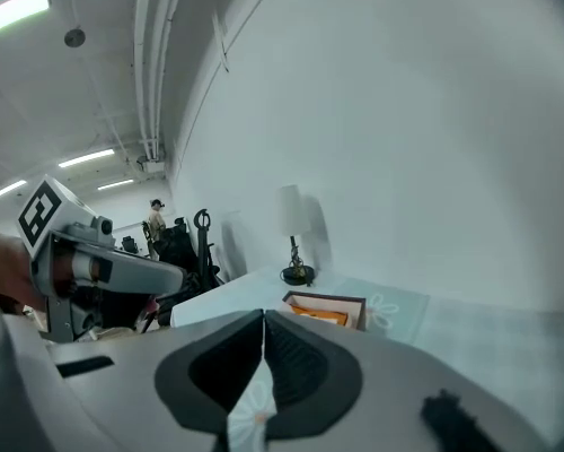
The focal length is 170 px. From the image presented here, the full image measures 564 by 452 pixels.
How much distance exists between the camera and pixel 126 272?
0.106 metres

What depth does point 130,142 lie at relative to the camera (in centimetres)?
272.3

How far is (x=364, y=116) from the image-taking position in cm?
43.6

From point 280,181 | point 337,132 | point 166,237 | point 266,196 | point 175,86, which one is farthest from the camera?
point 175,86

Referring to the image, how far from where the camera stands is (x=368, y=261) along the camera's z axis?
0.562m

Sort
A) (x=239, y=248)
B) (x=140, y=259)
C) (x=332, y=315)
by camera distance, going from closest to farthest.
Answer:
(x=140, y=259) → (x=332, y=315) → (x=239, y=248)

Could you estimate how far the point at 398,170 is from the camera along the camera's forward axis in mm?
416

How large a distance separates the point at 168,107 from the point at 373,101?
3.517 meters

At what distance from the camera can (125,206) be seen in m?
3.763

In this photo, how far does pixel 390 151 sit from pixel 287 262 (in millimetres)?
702

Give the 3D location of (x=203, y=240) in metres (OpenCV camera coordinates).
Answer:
(-0.589, 0.108, 1.198)

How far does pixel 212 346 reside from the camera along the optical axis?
0.201ft

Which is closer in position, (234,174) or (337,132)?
(337,132)

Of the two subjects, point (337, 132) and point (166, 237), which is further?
point (166, 237)

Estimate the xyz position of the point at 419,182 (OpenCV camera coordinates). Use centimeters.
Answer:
(36.2, -11.2, 38.3)

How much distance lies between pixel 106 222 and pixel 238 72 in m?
1.150

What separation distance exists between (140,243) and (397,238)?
18.255ft

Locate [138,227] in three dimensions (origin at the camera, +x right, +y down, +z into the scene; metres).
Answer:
(-4.097, 0.060, 3.904)

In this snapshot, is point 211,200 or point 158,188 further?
point 158,188

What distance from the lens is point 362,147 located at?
1.558 ft

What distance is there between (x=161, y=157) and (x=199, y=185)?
287.5cm

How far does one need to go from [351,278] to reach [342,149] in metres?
0.464

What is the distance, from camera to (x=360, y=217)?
1.799ft
